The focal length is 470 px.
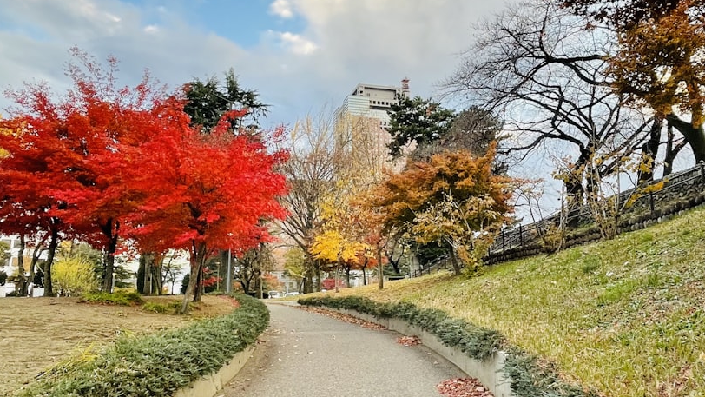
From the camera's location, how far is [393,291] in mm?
16416

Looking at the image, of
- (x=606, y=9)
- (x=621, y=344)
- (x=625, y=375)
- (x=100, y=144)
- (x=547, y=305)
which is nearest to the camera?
(x=625, y=375)

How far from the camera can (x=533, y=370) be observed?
4.07 metres

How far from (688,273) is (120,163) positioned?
9294 mm

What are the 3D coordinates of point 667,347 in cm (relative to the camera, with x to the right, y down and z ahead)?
(262, 124, 382)

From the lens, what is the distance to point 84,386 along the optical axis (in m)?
3.31

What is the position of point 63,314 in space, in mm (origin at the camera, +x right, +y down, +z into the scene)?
(-4879, 1957, 8236)

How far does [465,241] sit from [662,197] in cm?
556

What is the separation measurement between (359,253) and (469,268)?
12664 millimetres

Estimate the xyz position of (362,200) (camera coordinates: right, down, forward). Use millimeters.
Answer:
(366, 62, 16501)

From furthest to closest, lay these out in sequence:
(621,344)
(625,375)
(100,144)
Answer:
(100,144) > (621,344) > (625,375)

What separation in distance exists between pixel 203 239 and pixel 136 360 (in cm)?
562

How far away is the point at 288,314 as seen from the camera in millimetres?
16120

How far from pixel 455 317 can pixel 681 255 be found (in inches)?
139

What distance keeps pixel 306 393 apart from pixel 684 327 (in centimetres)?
396

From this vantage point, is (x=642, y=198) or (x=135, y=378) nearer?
(x=135, y=378)

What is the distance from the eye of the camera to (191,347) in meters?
5.06

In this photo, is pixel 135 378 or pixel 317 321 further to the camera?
pixel 317 321

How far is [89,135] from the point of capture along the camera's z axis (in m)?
11.0

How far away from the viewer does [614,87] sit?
8433mm

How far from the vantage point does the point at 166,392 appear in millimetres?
4225

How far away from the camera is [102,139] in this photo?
1068 centimetres

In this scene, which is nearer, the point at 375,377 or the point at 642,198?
the point at 375,377
